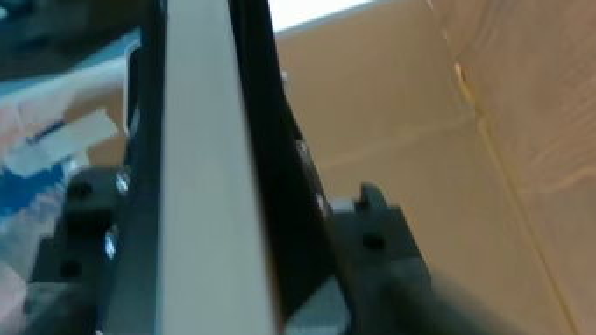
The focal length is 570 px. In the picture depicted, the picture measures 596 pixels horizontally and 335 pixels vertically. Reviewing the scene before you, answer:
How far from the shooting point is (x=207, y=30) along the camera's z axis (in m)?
0.095

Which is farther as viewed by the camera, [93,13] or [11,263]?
[11,263]

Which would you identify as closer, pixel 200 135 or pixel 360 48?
pixel 200 135

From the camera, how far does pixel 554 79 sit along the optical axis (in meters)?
0.619

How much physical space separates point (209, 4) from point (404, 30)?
81.2cm

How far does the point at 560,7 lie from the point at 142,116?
1.811 ft

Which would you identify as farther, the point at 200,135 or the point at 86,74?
the point at 86,74

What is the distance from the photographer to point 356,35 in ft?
2.878

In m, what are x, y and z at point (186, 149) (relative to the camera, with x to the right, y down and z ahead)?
(-0.016, -0.002, 0.080)

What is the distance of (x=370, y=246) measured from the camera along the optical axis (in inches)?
6.38

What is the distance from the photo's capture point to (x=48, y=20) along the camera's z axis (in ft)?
2.302

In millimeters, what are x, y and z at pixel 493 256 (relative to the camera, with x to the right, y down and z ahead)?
(258, 118, 823)

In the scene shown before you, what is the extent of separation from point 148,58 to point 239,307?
0.052 meters

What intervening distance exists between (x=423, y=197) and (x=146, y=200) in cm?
76.7

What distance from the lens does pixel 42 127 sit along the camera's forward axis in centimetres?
84.3

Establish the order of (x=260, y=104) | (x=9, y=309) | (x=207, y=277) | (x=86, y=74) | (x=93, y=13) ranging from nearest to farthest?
1. (x=207, y=277)
2. (x=260, y=104)
3. (x=93, y=13)
4. (x=9, y=309)
5. (x=86, y=74)

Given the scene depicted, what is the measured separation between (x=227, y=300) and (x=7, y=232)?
0.867 metres

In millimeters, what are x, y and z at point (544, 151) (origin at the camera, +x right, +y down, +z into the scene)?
(280, -20, 702)

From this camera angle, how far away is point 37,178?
2.721ft

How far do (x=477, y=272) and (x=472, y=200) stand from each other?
0.316 feet

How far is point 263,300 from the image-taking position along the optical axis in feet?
0.217

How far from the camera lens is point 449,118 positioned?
85.4cm

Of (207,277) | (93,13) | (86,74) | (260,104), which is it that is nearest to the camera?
(207,277)
